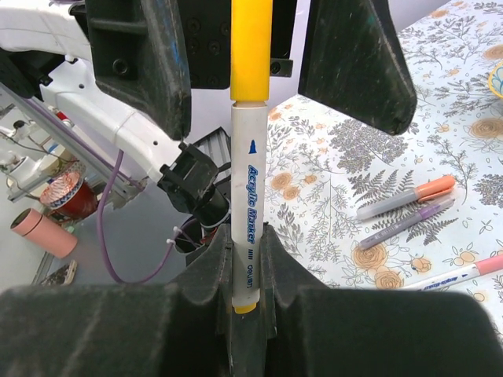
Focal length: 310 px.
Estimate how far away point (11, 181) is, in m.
1.319
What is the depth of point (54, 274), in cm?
70.4
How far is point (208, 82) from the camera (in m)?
0.146
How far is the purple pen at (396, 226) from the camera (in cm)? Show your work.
Real size ~ 11.9 cm
Endpoints: (360, 246), (452, 198)
Apparent size = sqrt((452 - 360)**2 + (246 - 198)**2) = 104 px
Distance from the camera = focal length * real size / apparent size = 310 * 11.9 / 104 = 35.5 cm
